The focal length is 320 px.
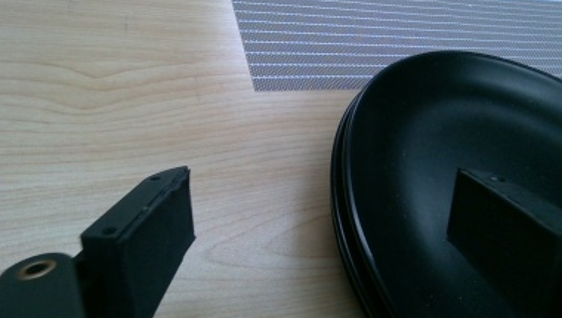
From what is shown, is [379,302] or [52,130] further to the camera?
[52,130]

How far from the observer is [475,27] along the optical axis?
1.061 ft

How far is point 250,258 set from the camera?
0.149 metres

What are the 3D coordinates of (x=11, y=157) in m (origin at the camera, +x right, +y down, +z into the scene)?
(-0.128, -0.001, 0.156)

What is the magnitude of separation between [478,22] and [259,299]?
1.163 ft

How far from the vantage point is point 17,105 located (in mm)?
173

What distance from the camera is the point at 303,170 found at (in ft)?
0.598

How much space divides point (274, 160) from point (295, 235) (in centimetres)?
4.5

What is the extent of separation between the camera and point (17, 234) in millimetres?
138

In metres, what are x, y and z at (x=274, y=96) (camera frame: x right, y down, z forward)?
(-0.004, -0.040, 0.211)

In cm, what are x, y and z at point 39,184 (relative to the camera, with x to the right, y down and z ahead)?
(-11.2, 1.2, 15.1)

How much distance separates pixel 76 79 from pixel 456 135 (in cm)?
22.4

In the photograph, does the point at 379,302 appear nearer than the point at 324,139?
Yes

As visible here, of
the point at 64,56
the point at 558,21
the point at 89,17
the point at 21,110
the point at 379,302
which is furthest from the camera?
the point at 558,21

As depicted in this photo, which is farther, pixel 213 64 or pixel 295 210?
pixel 213 64

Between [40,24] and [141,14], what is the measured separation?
0.061m

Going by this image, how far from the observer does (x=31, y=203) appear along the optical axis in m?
0.146

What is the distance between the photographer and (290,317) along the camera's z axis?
0.138 meters

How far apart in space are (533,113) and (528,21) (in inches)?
9.49

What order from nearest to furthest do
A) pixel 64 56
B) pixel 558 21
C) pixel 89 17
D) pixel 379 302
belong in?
pixel 379 302 → pixel 64 56 → pixel 89 17 → pixel 558 21

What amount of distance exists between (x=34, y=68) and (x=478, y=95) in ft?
0.863

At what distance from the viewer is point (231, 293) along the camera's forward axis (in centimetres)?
13.9

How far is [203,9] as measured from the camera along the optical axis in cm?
25.0
